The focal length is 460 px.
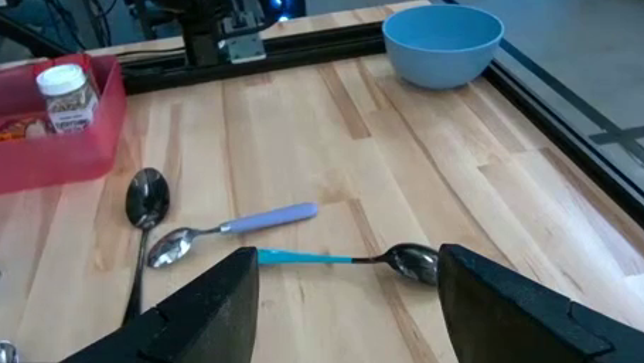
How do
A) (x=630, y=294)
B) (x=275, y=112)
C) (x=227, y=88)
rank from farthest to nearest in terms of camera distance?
(x=227, y=88), (x=275, y=112), (x=630, y=294)

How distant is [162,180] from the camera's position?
1.529ft

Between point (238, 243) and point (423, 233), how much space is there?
0.169 metres

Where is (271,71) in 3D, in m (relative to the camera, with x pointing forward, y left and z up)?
(0.680, 0.075, 0.160)

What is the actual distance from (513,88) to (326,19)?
355 mm

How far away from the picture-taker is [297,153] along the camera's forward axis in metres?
0.522

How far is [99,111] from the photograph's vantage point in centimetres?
49.7

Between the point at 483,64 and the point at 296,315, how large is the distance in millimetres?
393

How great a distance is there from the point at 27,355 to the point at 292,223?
0.781 feet

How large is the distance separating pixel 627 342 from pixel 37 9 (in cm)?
199.7

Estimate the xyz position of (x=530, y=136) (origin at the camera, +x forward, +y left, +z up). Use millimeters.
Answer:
(520, -233, 50)

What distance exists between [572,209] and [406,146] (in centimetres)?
17.7

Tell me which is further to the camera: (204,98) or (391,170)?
(204,98)

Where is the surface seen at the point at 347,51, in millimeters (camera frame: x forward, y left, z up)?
(694, -38, 192)

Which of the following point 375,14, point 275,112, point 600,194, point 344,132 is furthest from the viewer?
point 375,14

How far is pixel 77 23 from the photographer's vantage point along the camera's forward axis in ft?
5.230

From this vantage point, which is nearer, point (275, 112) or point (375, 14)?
point (275, 112)

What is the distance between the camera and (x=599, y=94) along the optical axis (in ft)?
7.180

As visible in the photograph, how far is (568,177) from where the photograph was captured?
464 millimetres

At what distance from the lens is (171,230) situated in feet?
1.445

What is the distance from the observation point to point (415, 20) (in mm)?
639

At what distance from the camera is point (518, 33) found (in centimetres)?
274.7

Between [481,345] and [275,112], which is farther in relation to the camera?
[275,112]
